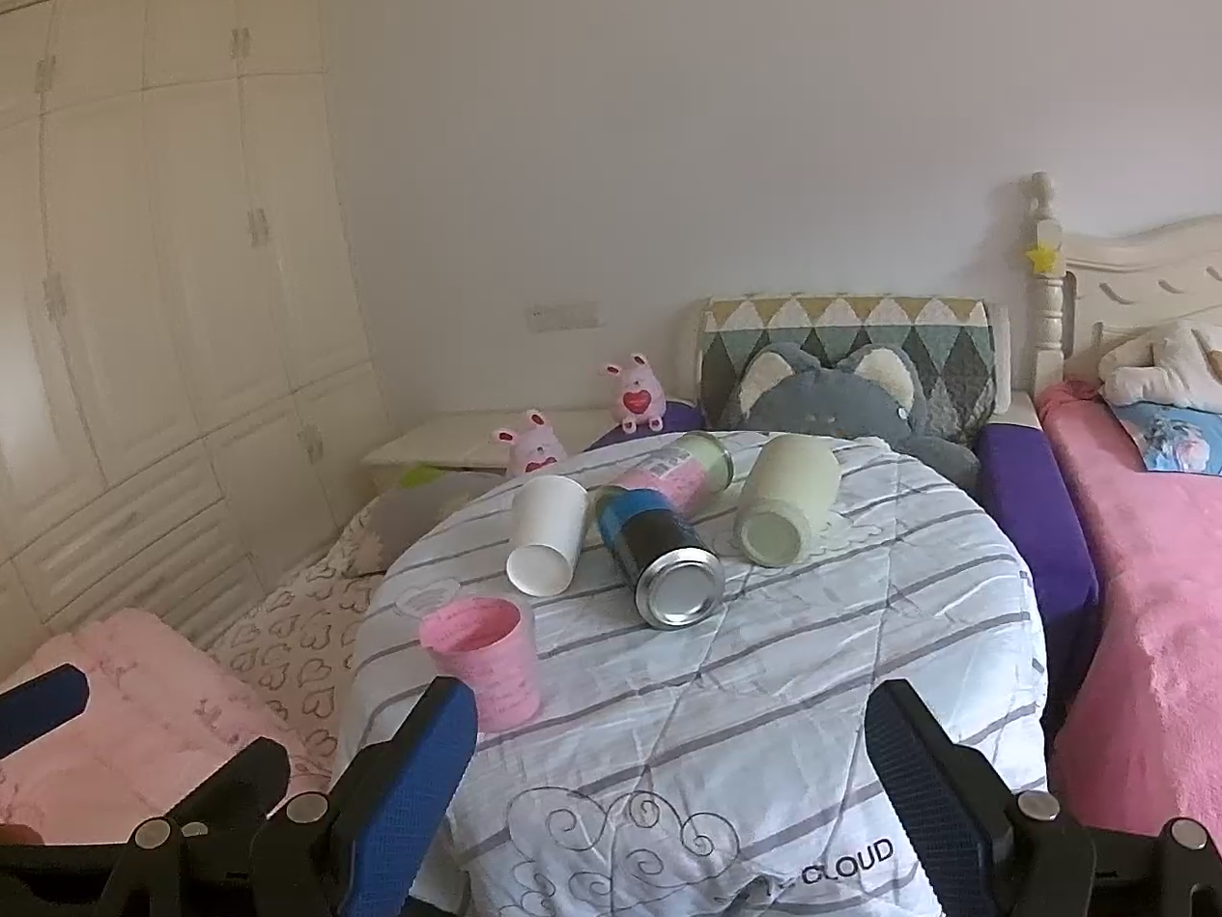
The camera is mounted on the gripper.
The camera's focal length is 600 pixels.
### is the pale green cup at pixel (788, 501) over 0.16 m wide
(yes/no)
No

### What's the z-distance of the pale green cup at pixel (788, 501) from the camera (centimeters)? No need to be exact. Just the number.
44

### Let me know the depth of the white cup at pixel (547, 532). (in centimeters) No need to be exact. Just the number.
46

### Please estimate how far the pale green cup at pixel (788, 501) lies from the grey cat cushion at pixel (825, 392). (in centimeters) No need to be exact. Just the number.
75

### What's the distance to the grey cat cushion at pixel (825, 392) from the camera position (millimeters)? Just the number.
1116

